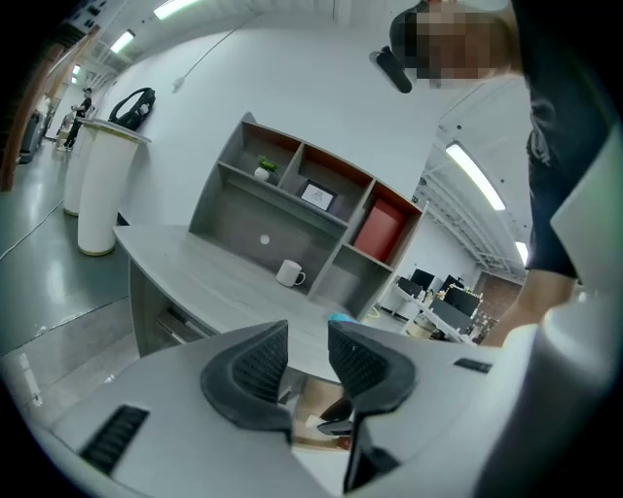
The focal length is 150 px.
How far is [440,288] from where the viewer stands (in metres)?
3.31

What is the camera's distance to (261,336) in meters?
0.08

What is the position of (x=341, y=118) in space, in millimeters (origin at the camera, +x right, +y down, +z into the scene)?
(154, -682, 602)

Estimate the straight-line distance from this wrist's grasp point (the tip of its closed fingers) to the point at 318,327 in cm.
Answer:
39.6

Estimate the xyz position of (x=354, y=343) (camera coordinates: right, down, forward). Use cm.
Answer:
(2.6, 5.8, 7.8)

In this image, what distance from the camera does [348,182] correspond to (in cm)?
64.9

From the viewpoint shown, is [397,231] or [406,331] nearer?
[397,231]

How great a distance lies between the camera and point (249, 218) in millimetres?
684

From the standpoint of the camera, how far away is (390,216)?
631mm

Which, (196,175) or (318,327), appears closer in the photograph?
(318,327)

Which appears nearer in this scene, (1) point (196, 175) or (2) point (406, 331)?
(1) point (196, 175)

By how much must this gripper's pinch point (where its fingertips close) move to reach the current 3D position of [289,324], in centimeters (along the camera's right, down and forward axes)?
(-7.1, 16.5, 28.5)

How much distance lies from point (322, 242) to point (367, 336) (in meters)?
0.62

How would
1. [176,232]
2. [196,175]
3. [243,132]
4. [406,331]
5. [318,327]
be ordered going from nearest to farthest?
[318,327], [176,232], [243,132], [196,175], [406,331]

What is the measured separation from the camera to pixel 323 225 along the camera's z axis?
26.34 inches

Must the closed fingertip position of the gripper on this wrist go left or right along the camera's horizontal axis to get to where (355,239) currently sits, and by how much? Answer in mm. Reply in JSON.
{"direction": "right", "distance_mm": 198}

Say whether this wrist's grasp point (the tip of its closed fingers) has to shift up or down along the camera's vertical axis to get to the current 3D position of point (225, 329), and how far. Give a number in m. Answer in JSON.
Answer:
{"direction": "down", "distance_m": 0.118}

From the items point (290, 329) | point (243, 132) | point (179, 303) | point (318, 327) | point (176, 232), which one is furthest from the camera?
point (243, 132)

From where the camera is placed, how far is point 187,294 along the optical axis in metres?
0.28

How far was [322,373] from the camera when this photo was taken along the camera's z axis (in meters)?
0.28

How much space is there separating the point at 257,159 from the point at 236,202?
0.801ft

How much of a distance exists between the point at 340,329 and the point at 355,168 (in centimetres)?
59.0

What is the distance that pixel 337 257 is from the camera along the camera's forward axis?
701mm

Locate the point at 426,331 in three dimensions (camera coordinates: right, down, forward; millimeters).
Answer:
(2108, 1501, 2063)

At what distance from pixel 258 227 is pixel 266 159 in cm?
34.1

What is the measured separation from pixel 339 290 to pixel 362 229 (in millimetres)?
325

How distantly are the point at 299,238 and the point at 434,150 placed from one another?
247.7cm
